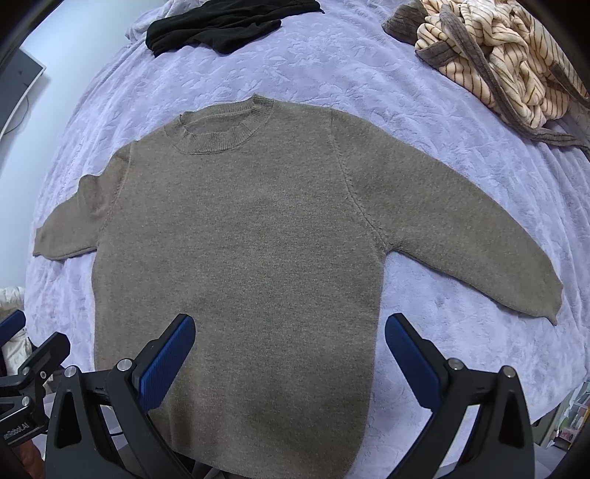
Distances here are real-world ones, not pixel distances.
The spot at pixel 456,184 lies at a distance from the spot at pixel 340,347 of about 23.3 cm.
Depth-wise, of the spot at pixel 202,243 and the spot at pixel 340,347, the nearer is the spot at pixel 340,347.
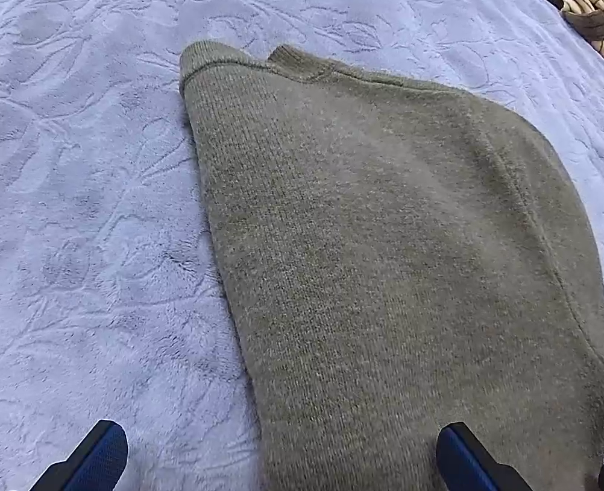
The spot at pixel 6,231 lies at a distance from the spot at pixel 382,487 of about 20.2 cm.
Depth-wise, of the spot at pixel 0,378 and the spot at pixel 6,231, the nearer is the spot at pixel 0,378.
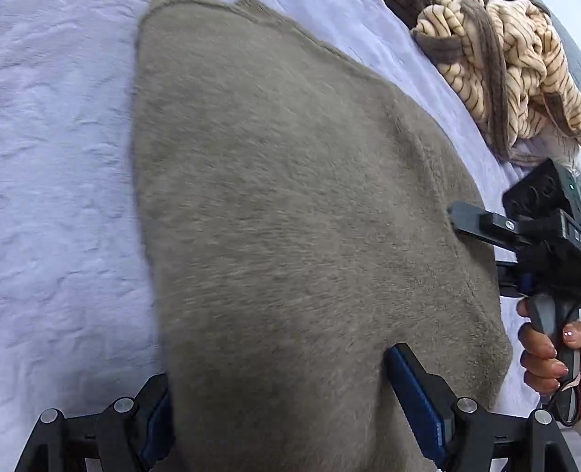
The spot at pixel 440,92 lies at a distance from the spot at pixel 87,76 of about 36.8 cm.
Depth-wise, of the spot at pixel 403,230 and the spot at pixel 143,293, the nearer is the spot at pixel 143,293.
